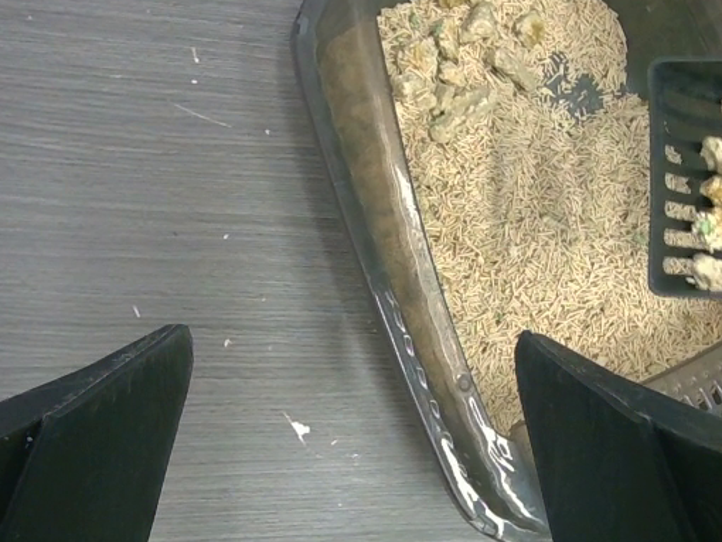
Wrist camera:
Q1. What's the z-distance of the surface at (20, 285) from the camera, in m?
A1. Roughly 0.319 m from the viewpoint.

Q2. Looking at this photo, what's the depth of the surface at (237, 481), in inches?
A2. Estimated at 12.9 in.

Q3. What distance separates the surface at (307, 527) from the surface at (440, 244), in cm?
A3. It comes to 19.1 cm.

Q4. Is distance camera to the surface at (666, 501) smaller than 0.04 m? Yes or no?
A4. no

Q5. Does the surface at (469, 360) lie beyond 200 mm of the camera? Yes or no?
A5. yes

